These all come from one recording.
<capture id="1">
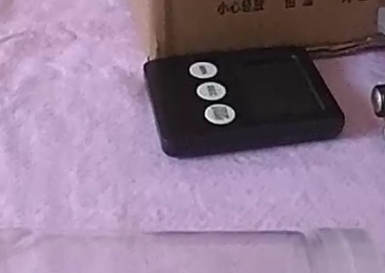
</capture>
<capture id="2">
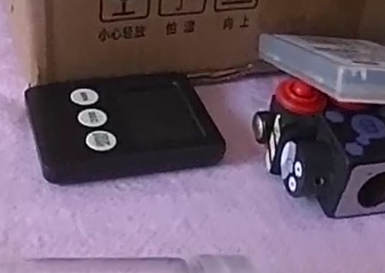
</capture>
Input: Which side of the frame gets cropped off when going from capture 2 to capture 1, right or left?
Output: right
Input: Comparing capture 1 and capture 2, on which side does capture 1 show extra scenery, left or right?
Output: left
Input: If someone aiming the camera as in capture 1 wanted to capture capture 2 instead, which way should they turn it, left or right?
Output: right
